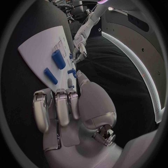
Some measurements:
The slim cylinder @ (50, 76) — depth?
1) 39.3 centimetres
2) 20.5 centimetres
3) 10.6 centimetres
3
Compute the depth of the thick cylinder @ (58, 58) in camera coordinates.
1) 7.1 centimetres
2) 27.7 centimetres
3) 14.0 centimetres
3
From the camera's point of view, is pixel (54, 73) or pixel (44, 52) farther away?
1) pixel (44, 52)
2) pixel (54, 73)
2
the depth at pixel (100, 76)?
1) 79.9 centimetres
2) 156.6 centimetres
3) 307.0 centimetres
1
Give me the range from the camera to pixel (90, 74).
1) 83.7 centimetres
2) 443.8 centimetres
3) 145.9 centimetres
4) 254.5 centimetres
1
